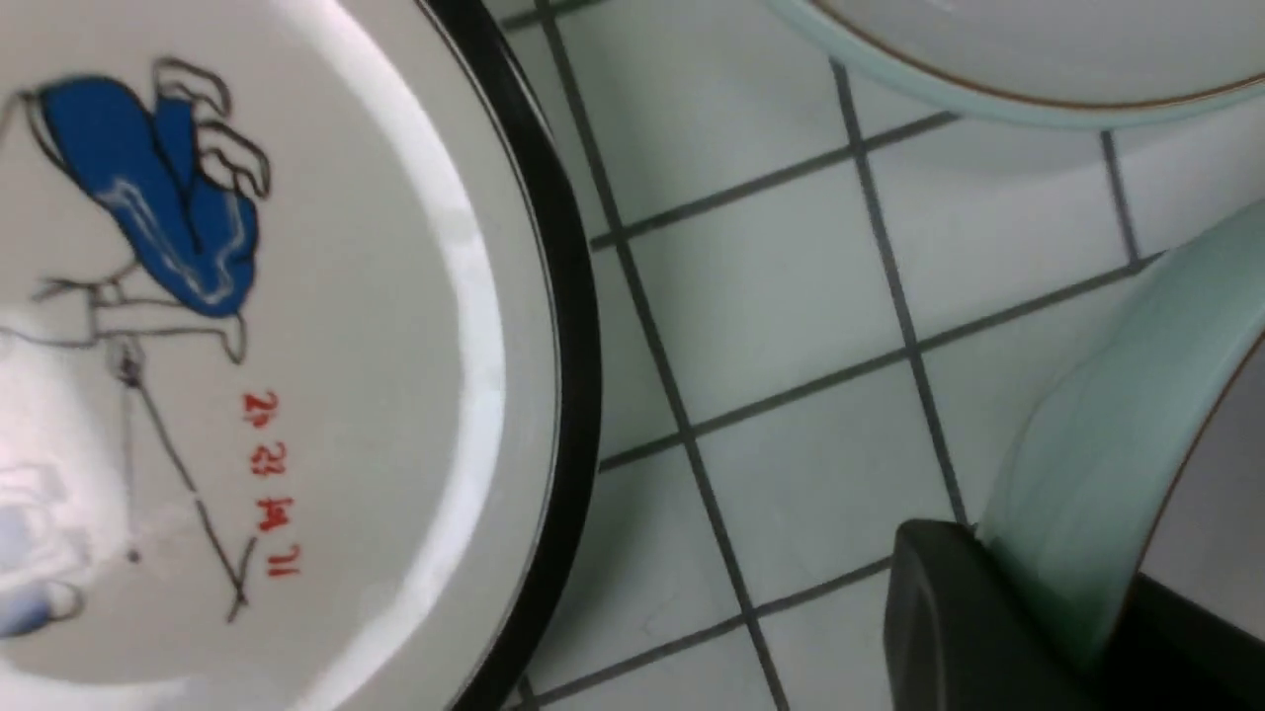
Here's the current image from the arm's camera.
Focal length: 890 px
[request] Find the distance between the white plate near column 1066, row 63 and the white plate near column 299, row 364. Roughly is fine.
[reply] about 14 centimeters
